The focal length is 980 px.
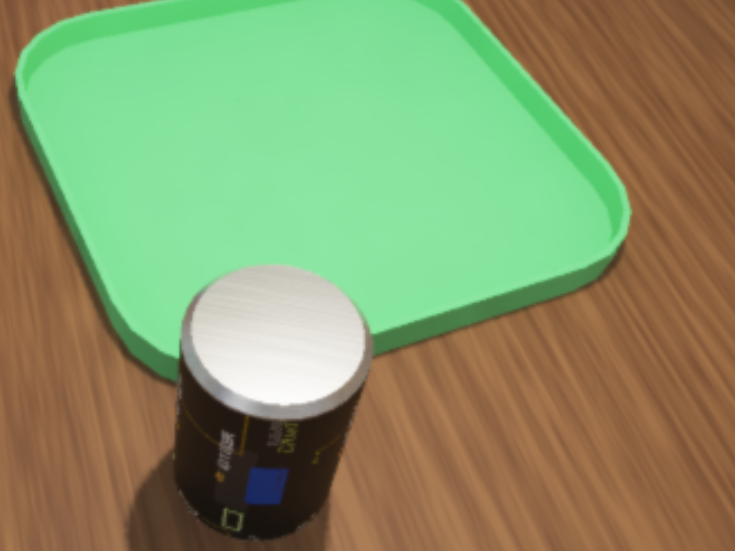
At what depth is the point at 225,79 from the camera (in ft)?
2.053

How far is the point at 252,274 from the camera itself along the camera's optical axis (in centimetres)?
38.4

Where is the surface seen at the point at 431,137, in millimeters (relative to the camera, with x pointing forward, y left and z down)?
(623, -38, -85)

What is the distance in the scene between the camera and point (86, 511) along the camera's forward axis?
42.1 centimetres

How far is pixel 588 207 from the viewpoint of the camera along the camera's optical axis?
1.987ft

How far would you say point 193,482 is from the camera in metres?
0.405

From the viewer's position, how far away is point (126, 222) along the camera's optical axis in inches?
20.96

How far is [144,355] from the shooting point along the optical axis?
1.551 ft

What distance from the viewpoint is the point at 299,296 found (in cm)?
38.1

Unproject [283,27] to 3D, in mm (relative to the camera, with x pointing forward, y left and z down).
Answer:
(671, 58, -167)

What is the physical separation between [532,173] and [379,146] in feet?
0.308

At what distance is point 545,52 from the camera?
0.706 metres

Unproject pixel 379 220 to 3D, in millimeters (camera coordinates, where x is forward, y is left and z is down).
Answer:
(568, -6, -31)
